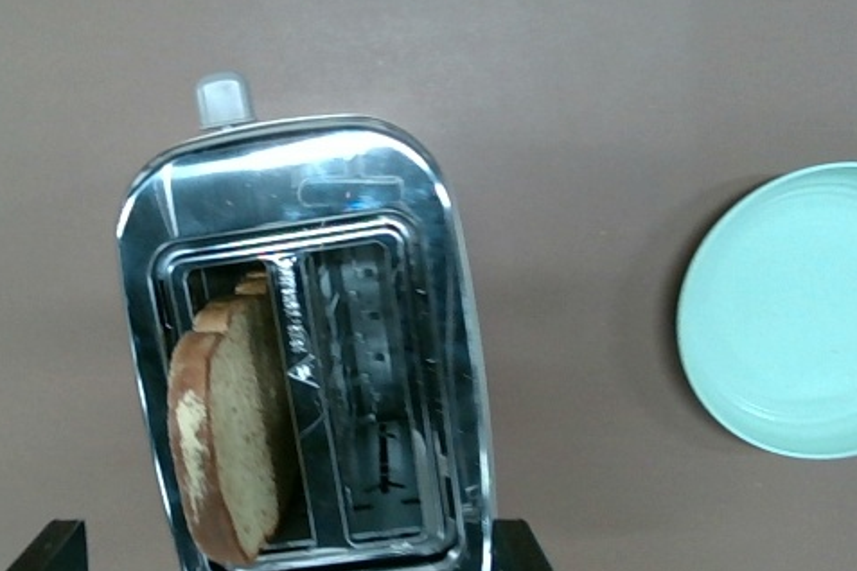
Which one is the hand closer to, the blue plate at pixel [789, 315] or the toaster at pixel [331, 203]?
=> The toaster
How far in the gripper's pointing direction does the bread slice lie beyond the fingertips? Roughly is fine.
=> About 12 cm
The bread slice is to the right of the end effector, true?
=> No
